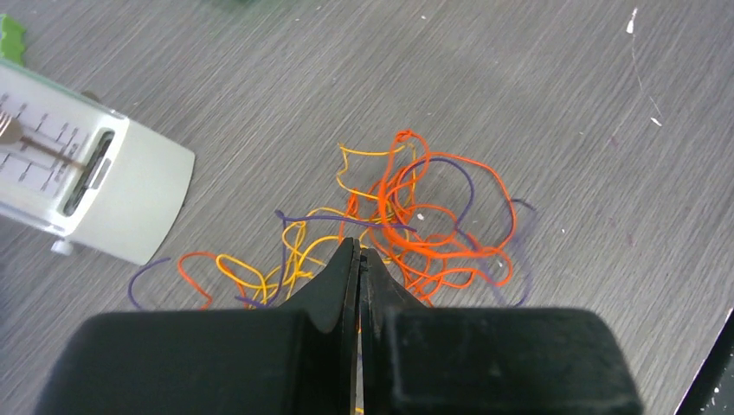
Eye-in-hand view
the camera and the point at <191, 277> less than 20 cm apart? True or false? false
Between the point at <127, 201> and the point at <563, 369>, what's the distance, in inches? 10.5 in
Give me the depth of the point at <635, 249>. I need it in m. 0.246 m
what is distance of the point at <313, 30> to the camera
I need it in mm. 317 mm
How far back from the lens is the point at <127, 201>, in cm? 23.7 cm
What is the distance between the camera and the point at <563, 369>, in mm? 31 mm
